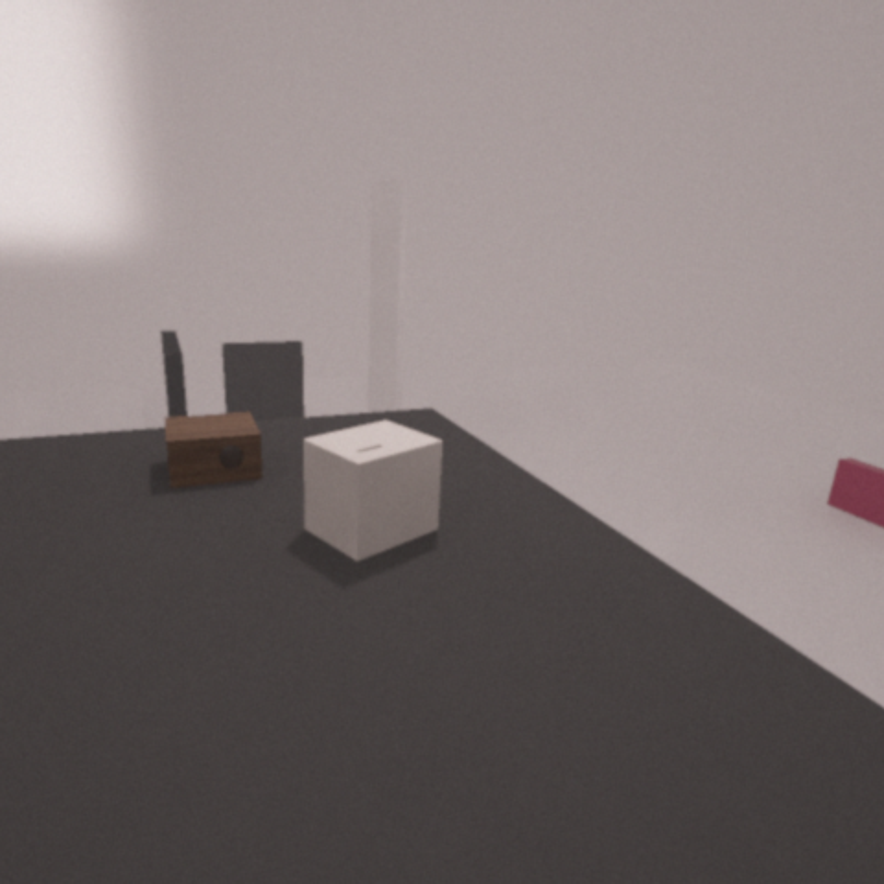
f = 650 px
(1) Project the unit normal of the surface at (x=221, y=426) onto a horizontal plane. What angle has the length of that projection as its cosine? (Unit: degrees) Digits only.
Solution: 90
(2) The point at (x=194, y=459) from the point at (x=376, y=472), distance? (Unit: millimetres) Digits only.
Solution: 206
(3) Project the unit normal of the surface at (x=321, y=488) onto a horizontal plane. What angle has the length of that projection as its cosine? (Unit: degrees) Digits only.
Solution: 0
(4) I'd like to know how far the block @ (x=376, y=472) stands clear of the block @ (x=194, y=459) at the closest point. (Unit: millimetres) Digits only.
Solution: 110
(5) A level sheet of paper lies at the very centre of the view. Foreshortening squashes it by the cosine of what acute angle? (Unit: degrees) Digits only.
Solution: 72
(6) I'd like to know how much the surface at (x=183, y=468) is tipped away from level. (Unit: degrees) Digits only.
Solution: 90
